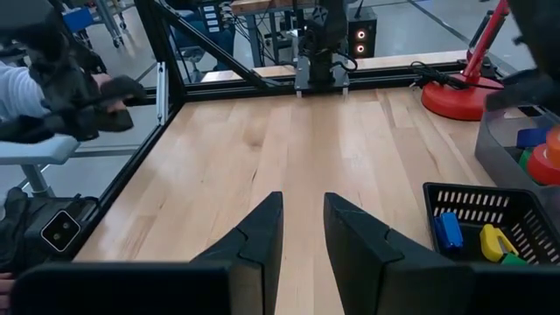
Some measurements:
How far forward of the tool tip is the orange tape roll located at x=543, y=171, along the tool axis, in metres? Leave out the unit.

0.216

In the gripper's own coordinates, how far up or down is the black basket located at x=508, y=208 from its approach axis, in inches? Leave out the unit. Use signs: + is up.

-4.5

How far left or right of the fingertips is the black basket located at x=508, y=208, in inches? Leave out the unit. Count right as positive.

+10.0

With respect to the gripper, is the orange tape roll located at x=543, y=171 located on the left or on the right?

right

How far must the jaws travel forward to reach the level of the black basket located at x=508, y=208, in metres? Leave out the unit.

0.188

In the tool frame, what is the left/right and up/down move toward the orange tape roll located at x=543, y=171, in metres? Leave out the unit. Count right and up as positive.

+0.307, -0.080

